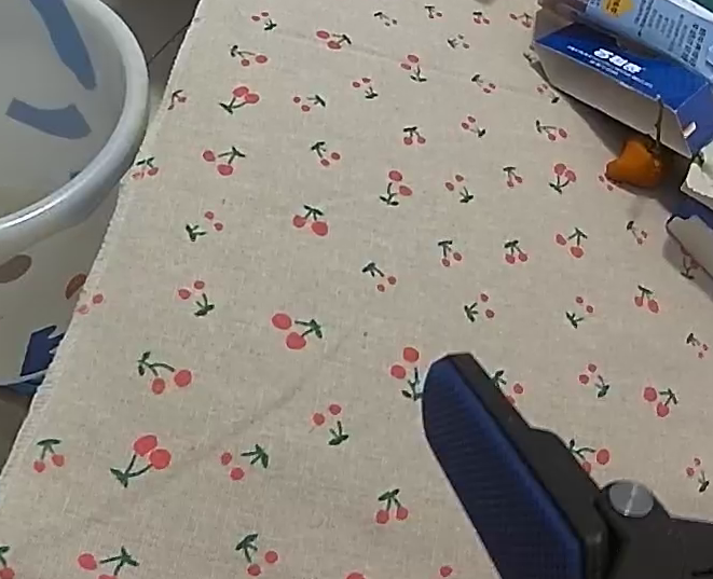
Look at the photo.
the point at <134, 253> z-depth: 22.1 cm
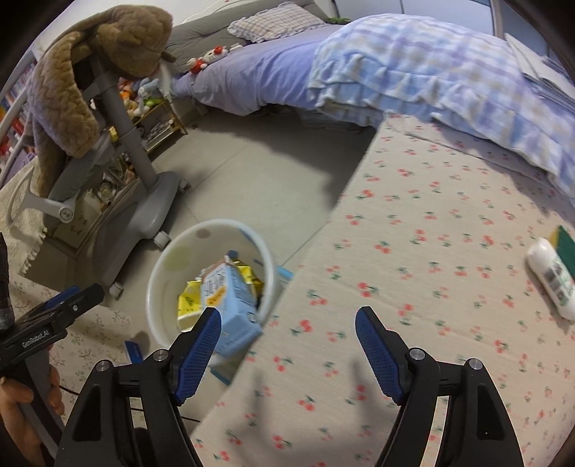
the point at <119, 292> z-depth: 71.0 cm
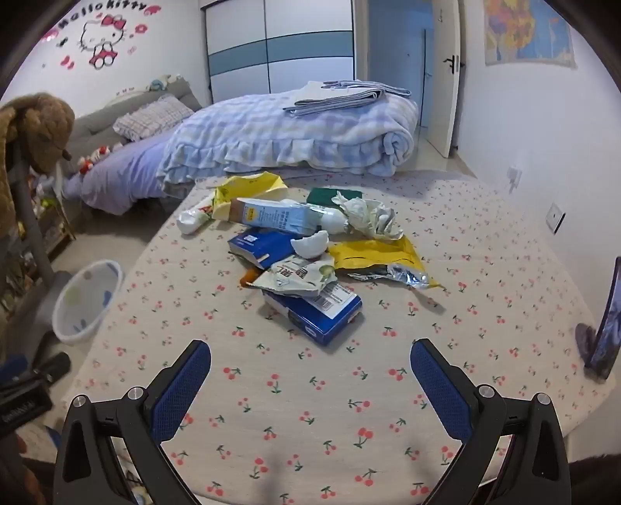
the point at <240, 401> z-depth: 17.4 cm
